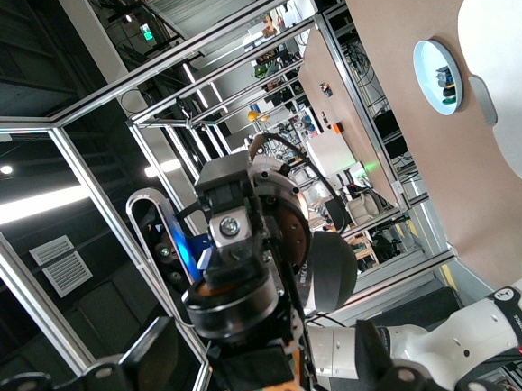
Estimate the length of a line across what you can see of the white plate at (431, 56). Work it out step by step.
Physical size ≈ 17.7 cm
Opposite edges: (425, 40), (452, 113)
Apparent size = √((452 − 425)² + (113 − 40)²) = 78 px
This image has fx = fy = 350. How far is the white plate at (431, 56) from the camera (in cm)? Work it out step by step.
Depth = focal length × physical size ÷ apparent size = 350 × 17.7 ÷ 78 = 79.4 cm
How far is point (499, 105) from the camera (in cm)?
38.8
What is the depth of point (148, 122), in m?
2.136
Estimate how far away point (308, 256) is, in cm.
42.5
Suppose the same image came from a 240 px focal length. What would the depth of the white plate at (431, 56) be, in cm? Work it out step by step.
Depth = focal length × physical size ÷ apparent size = 240 × 17.7 ÷ 78 = 54.5 cm
